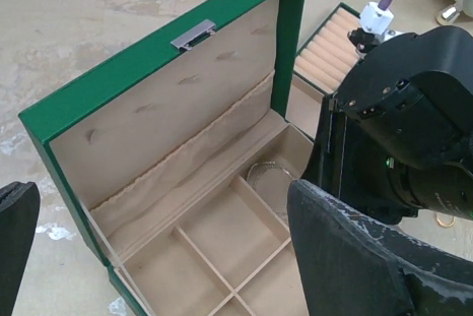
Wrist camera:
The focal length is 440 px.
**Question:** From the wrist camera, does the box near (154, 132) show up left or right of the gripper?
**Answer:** left

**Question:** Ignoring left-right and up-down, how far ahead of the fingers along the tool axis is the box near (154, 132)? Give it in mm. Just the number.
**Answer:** 130

